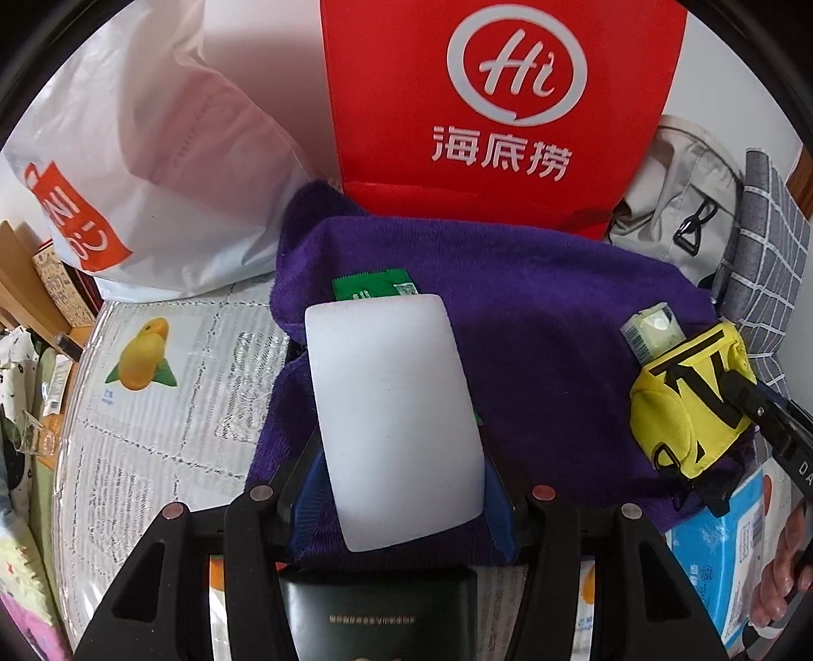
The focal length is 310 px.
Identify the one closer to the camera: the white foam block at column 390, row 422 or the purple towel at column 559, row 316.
Comparing the white foam block at column 390, row 422 with the purple towel at column 559, row 316, the nearer to the camera is the white foam block.

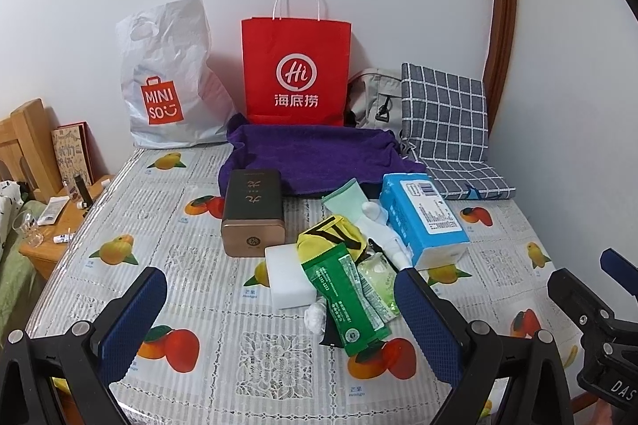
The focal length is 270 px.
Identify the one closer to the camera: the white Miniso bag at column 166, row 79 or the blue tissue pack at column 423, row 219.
Comparing the white Miniso bag at column 166, row 79 with the blue tissue pack at column 423, row 219, the nearer to the camera is the blue tissue pack.

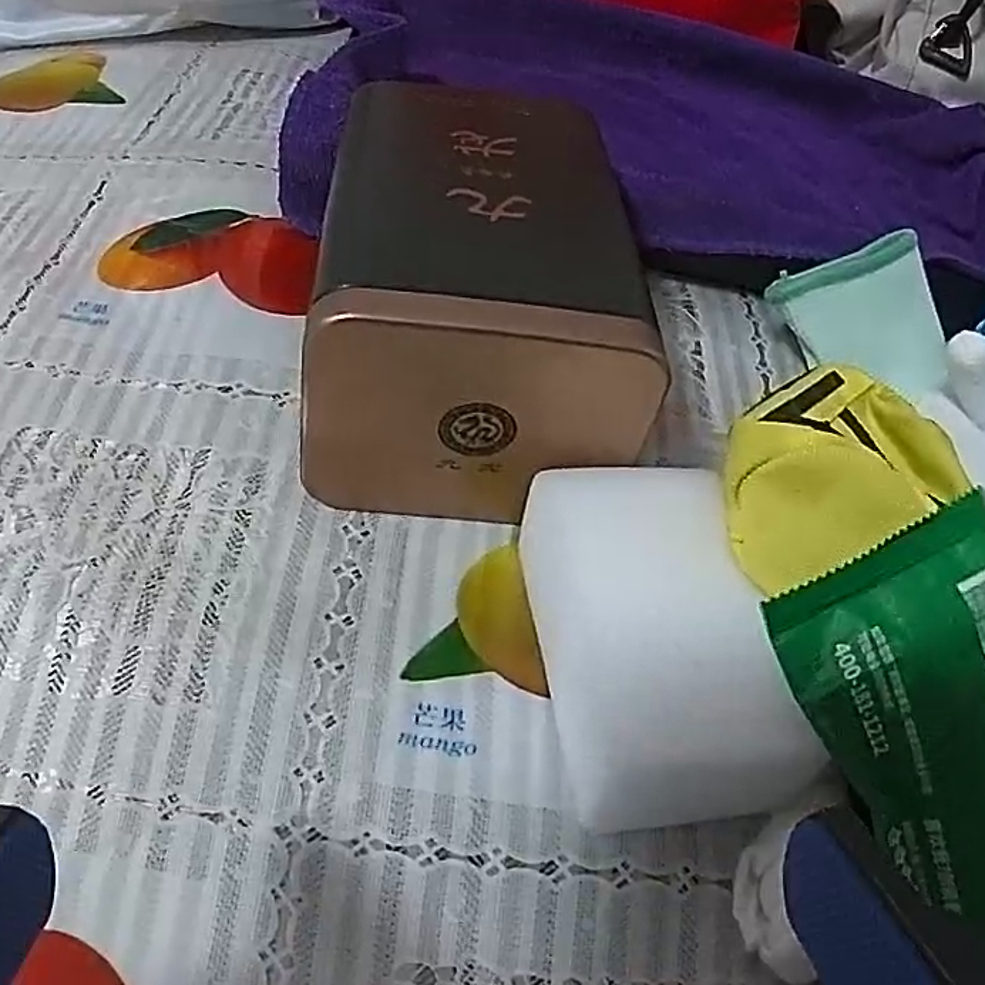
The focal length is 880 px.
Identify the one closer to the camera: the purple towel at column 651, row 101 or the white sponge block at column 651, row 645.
Comparing the purple towel at column 651, row 101 with the white sponge block at column 651, row 645, the nearer to the camera is the white sponge block.

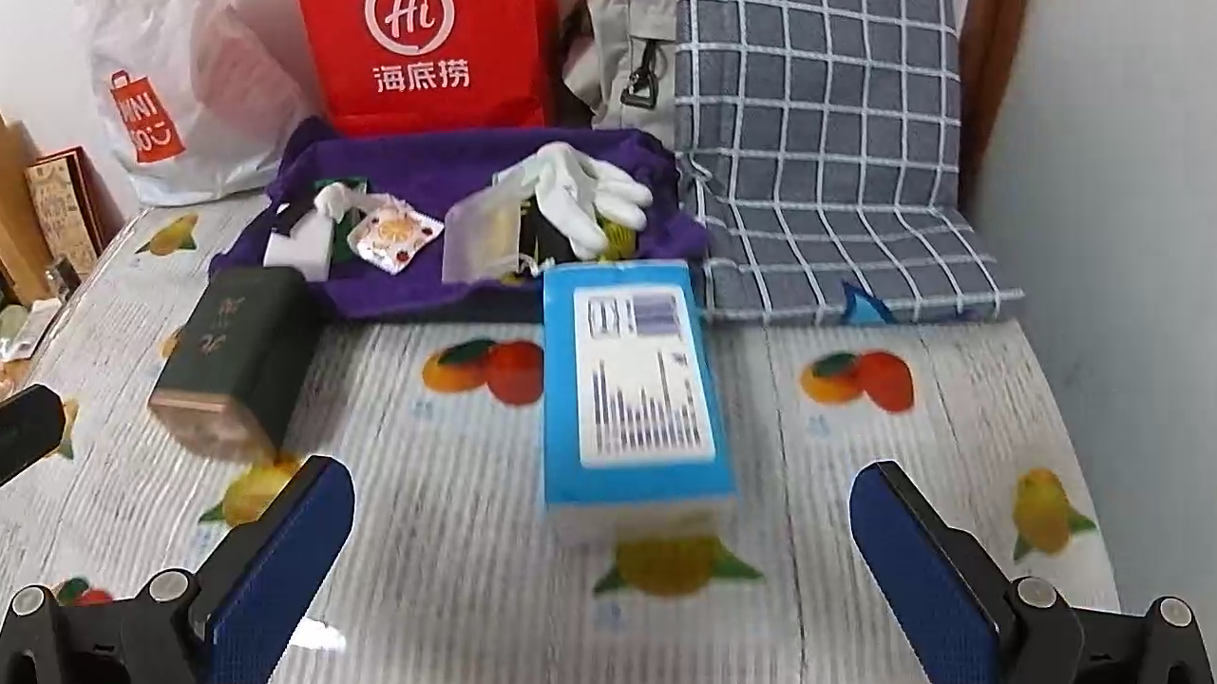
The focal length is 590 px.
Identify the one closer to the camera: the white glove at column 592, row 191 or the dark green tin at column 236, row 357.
Comparing the white glove at column 592, row 191 with the dark green tin at column 236, row 357, the nearer to the camera is the dark green tin.

